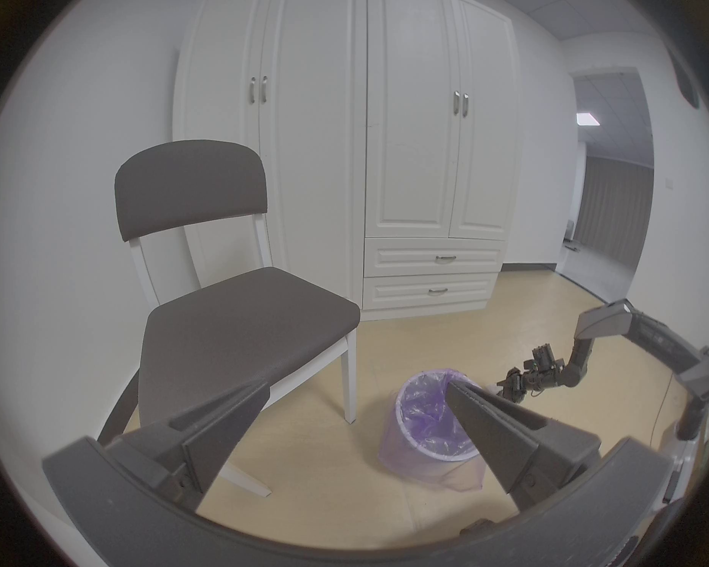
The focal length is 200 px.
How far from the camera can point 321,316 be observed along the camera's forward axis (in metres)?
0.341

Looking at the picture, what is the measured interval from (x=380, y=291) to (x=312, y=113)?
80.7 cm

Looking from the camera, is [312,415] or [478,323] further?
[478,323]

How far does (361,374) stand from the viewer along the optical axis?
2.384 feet

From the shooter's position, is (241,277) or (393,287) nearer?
(241,277)

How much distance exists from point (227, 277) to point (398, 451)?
91.1 centimetres

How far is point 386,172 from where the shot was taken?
2.325 ft

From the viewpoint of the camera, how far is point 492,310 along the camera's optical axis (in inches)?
42.94

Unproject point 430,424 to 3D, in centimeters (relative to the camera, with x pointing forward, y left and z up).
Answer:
(40.4, -18.9, -34.7)

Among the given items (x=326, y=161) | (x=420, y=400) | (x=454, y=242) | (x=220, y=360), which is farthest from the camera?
(x=454, y=242)

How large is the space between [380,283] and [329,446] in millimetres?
691

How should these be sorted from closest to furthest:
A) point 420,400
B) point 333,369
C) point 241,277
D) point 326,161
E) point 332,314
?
point 332,314 < point 420,400 < point 241,277 < point 326,161 < point 333,369

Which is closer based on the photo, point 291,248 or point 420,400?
point 420,400

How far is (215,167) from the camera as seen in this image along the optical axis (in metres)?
0.378

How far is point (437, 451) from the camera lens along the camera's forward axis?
0.928ft

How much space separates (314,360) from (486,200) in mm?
995

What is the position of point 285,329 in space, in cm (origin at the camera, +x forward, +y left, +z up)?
(30.6, 11.2, -7.5)

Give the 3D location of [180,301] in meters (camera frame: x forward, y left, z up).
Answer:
(0.369, 0.408, -0.040)

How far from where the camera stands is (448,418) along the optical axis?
1.310 ft

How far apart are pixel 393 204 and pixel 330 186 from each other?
0.863 feet

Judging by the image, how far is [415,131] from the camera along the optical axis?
0.640 metres

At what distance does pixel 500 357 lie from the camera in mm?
751

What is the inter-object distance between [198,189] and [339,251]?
566 millimetres
